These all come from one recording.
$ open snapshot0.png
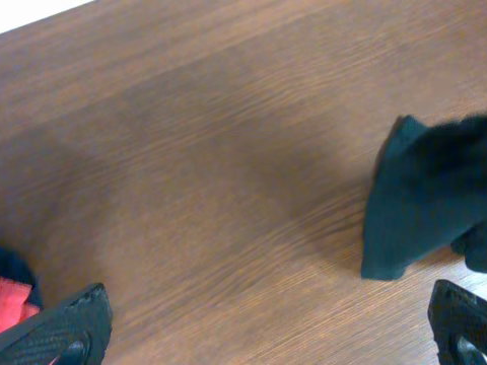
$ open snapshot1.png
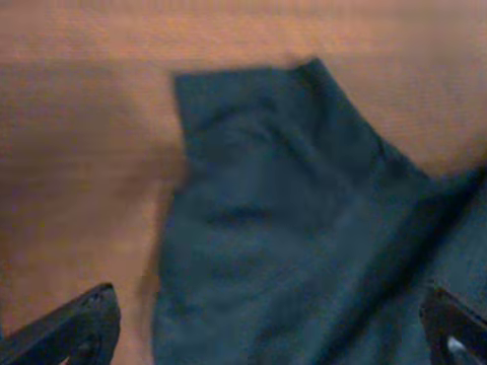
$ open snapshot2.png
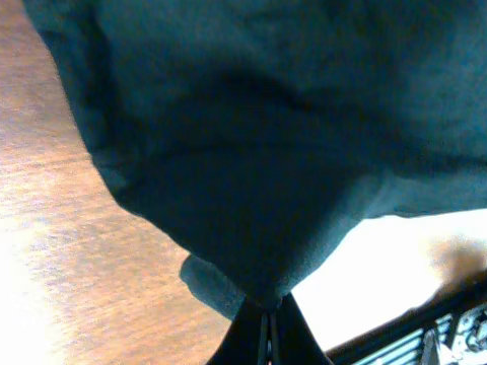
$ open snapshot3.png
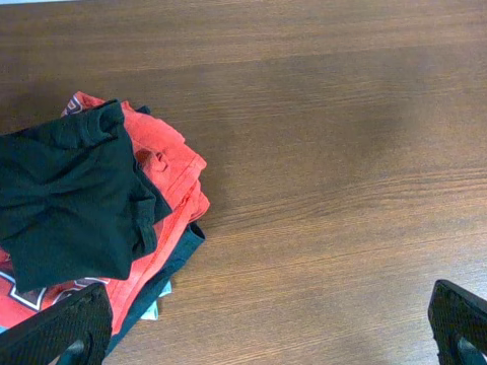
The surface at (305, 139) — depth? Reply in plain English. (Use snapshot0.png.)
Somewhere near 37.9 cm.
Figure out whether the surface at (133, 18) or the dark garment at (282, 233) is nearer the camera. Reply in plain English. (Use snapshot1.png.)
The dark garment at (282, 233) is closer to the camera.
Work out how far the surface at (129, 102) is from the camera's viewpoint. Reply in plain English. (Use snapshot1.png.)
Estimated at 22.3 cm.
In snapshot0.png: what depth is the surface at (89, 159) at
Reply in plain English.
Roughly 39.0 cm from the viewpoint.
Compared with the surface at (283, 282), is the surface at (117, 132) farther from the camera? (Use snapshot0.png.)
Yep
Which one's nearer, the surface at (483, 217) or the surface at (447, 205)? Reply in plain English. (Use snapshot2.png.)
The surface at (447, 205) is closer to the camera.
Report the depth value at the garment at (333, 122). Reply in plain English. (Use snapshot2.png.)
Its depth is about 21.5 cm.
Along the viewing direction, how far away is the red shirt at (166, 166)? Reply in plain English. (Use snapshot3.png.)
The camera is 38.1 cm from the red shirt at (166, 166).
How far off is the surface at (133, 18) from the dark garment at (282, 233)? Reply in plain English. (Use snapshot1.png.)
Somewhere around 18.3 cm.
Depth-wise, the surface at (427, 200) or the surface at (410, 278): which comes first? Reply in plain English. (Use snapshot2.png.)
The surface at (427, 200) is in front.
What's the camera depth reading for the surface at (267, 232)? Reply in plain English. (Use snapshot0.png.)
Approximately 35.2 cm.
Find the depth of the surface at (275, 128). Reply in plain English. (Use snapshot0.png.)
Roughly 38.5 cm from the viewpoint.
